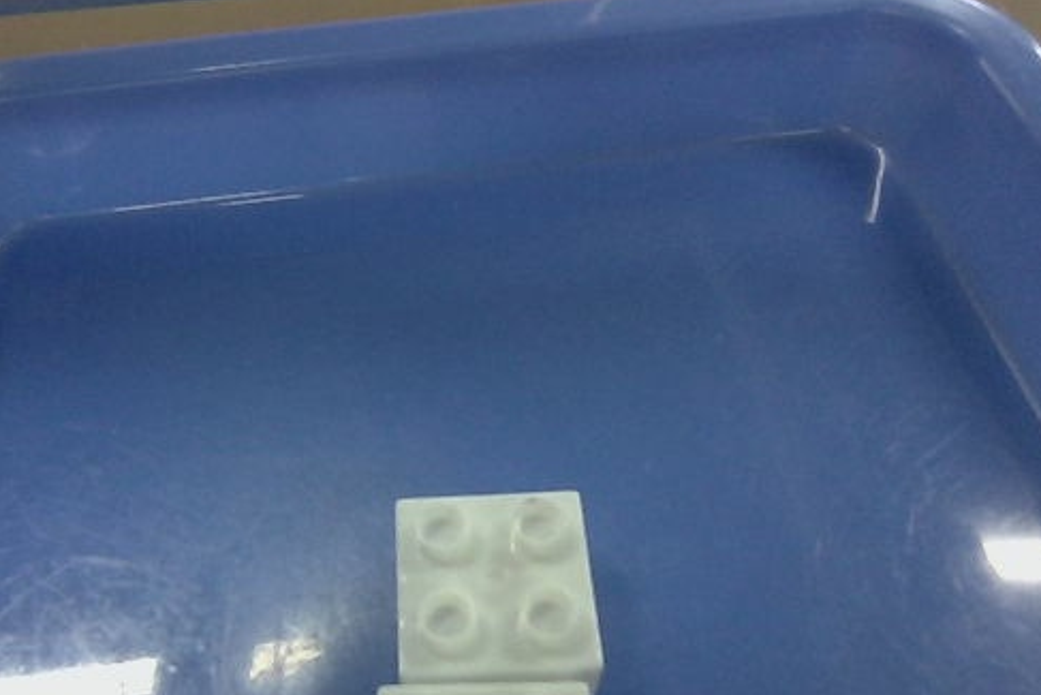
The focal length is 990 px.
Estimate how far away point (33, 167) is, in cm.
23.3
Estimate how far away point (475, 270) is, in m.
0.228
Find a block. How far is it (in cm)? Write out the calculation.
Pixel: (494, 574)
Opposite edges: (397, 594), (590, 590)
Size in pixels = √((590 − 397)² + (594 − 590)²) = 193 px
True size ≈ 3.2 cm
Depth = focal length × true size / size in pixels = 990 × 3.2 / 193 = 16.4 cm
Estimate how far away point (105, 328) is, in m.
0.222
